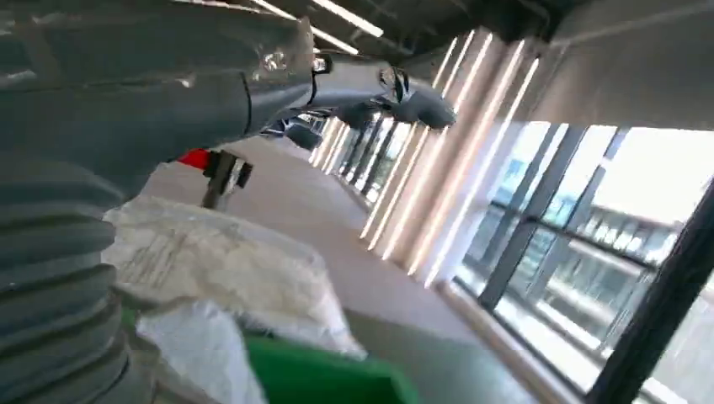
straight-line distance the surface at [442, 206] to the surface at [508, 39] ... 154cm
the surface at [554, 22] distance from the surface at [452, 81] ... 91cm
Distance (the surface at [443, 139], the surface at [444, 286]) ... 131cm
